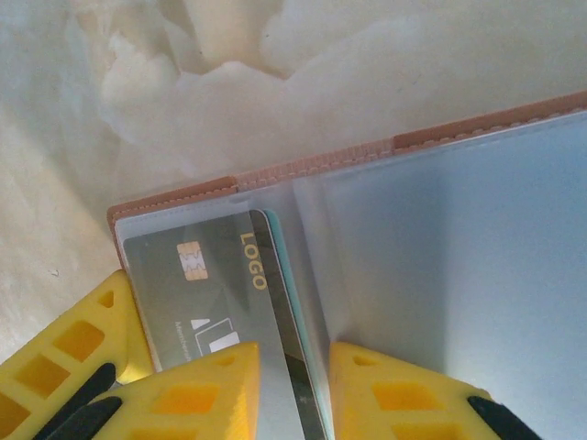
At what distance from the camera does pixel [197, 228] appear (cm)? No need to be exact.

10 cm

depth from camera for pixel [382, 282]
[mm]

80 mm

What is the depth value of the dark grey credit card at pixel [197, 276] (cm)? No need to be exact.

10 cm

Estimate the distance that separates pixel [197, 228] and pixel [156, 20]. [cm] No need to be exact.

6 cm

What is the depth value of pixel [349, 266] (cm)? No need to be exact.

8 cm

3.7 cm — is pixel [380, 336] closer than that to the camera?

Nope

